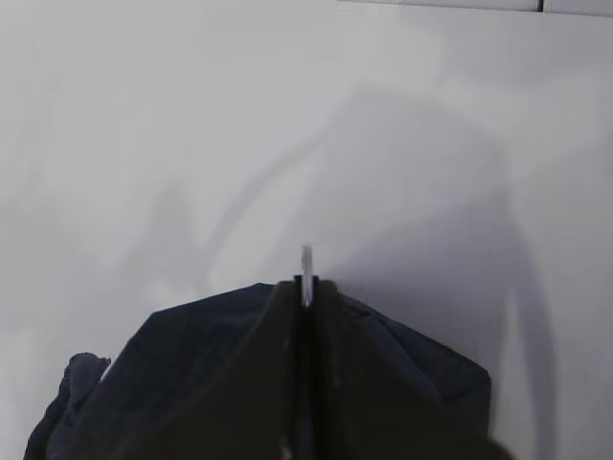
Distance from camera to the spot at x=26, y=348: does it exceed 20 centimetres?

Yes.

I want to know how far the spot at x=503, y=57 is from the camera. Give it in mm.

323 millimetres.

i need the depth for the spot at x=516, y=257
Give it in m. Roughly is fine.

0.29 metres.

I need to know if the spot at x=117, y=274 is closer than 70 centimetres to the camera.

Yes.

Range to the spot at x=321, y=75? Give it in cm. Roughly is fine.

39 centimetres.

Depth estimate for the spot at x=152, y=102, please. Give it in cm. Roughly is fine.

46 centimetres.

